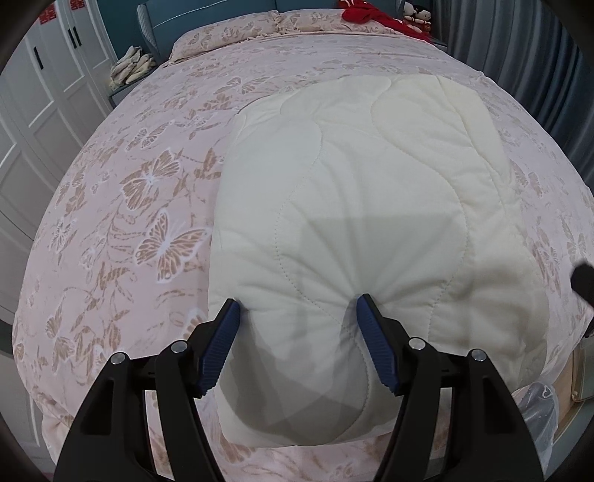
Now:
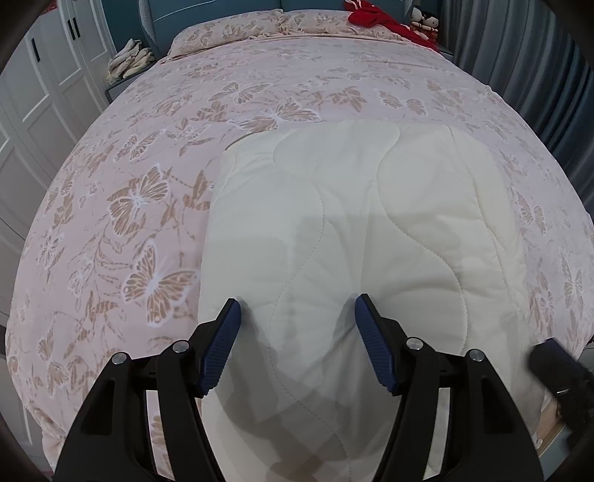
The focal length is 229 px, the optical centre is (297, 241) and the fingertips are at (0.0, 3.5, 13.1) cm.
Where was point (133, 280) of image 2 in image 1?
[145, 245]
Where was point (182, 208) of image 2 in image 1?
[194, 180]
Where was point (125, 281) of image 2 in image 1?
[138, 247]
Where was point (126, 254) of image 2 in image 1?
[139, 224]
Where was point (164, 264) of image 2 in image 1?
[175, 226]
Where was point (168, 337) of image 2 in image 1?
[177, 291]
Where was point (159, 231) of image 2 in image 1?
[171, 200]
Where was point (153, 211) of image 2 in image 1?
[166, 185]
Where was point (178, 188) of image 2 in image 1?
[189, 164]
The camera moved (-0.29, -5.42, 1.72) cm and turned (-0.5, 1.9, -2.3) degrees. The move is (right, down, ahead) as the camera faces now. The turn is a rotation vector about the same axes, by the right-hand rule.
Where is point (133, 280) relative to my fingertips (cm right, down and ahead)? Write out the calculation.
Match in image 1: (145, 245)
Lens distortion: too large to triangulate
Depth ~ 22.8 cm
Right of the camera ~ -20.3 cm
Down from the camera ~ 4.9 cm
Offset = (right, down, depth) - fingertips = (-20.3, 4.9, 22.8) - (0.0, 3.5, 13.1) = (-20.3, 1.4, 9.7) cm
Would closing now pinch that exact spot? no
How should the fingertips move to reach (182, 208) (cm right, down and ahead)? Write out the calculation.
Match in image 1: (194, 180)
Lens distortion: too large to triangulate
Depth ~ 27.8 cm
Right of the camera ~ -15.3 cm
Down from the camera ~ -4.3 cm
Offset = (right, down, depth) - fingertips = (-15.3, -4.3, 27.8) - (0.0, 3.5, 13.1) = (-15.3, -7.8, 14.7) cm
Would closing now pinch that exact spot? no
